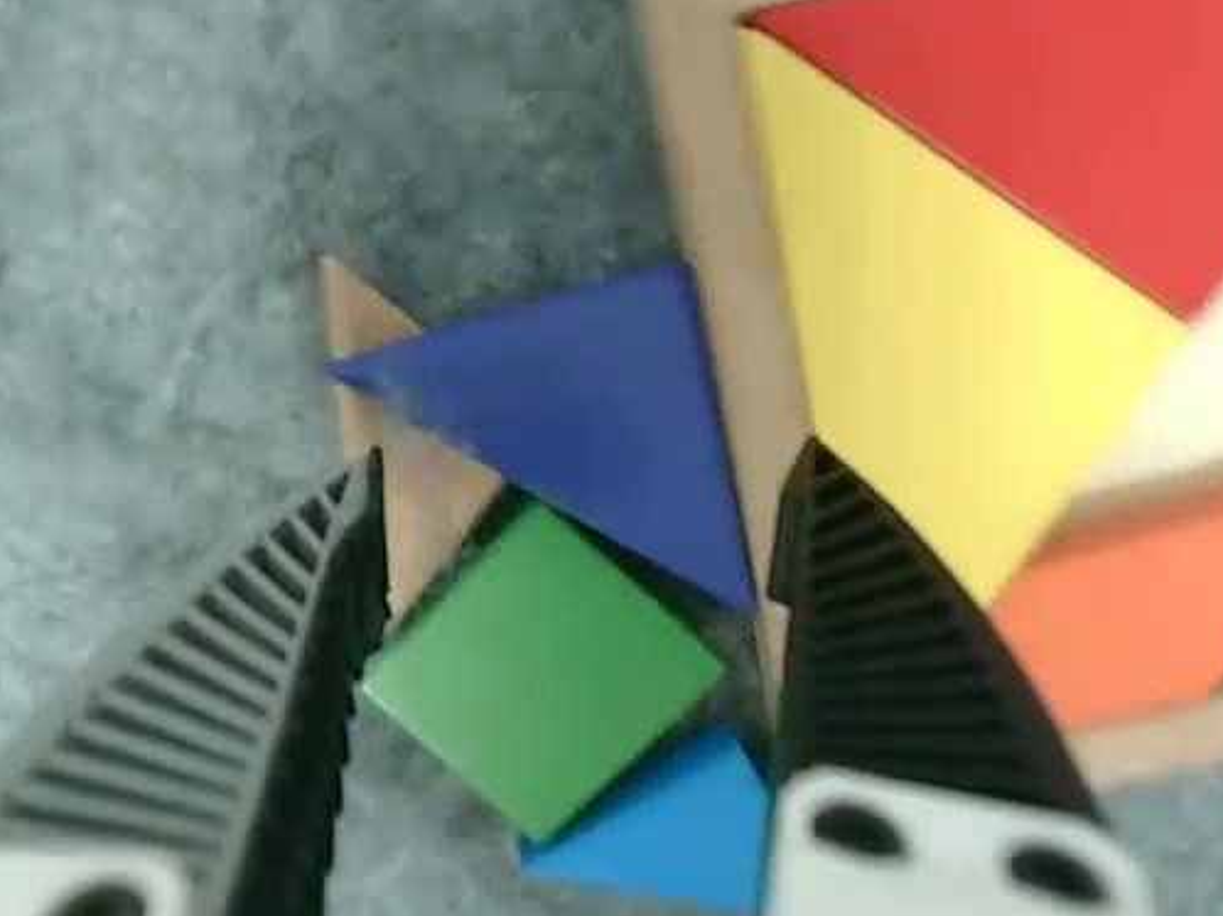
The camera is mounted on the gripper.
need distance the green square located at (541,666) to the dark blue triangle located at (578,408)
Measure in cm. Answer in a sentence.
The Euclidean distance from the green square located at (541,666) to the dark blue triangle located at (578,408) measures 3.4 centimeters.
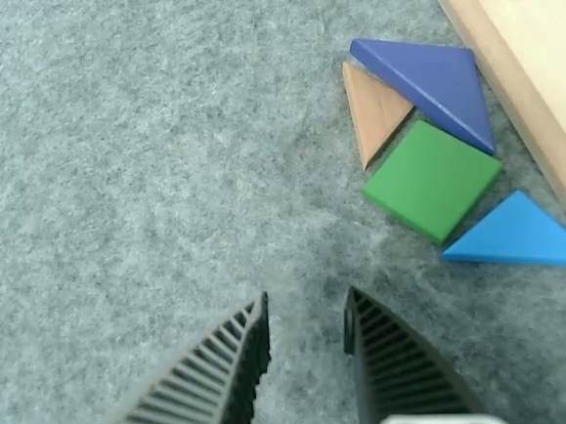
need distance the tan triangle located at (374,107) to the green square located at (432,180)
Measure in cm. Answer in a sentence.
The Euclidean distance from the tan triangle located at (374,107) to the green square located at (432,180) measures 3.7 centimeters.
